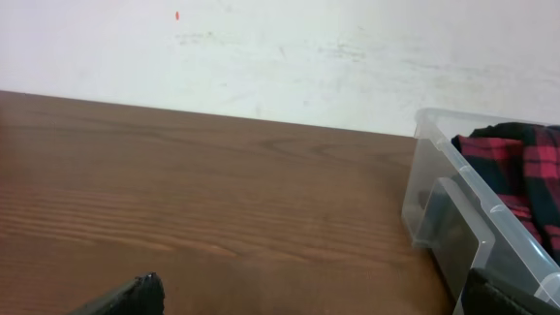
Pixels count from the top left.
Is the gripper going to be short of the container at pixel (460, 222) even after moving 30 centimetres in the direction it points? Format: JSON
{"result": false}
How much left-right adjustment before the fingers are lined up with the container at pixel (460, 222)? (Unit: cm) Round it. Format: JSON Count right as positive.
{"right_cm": 13}
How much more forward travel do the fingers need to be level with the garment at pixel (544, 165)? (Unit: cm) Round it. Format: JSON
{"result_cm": 17}
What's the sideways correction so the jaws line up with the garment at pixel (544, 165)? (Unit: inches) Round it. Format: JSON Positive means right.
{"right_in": 8}
